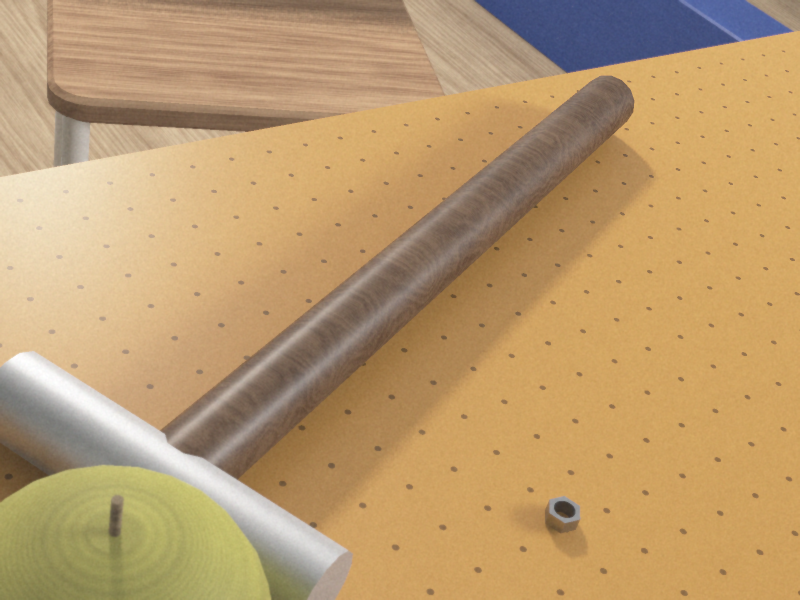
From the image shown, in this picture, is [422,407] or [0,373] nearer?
[0,373]

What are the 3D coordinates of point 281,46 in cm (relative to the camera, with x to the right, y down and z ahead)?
(-13.6, -29.1, 142.3)

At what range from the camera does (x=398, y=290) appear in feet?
1.354

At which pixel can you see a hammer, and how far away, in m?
(304, 355), 0.376 m

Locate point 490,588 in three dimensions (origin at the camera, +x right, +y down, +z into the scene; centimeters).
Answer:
(2.6, 8.2, 35.3)

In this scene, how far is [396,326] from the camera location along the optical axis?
16.24 inches

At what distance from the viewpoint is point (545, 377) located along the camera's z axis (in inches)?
16.93

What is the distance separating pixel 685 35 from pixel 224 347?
2.007 metres

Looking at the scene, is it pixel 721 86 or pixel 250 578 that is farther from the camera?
pixel 721 86

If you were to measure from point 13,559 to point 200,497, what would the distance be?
0.144ft

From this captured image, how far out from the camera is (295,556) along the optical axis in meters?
0.315

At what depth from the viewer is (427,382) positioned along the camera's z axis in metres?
0.416

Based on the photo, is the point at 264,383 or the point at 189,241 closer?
the point at 264,383

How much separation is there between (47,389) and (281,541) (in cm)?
8.0

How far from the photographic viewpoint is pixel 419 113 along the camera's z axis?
553 millimetres

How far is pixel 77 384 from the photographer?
348 mm

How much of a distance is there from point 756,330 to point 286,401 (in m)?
0.205

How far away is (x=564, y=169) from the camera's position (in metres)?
0.509
